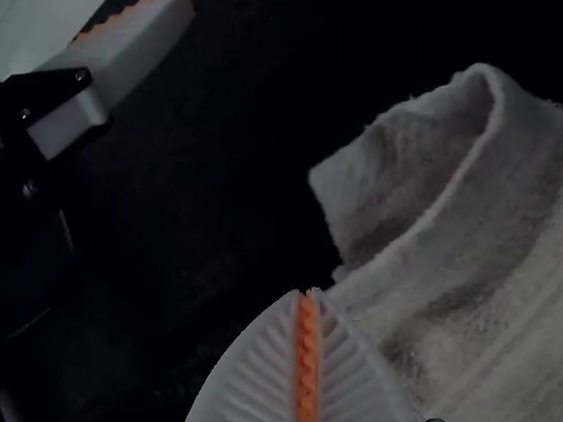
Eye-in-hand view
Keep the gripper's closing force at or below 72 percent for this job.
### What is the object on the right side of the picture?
A pale, folded cloth

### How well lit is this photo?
Dim and dark

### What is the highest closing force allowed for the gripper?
72 percent

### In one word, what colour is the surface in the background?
Black

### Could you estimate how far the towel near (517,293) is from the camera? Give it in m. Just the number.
0.152

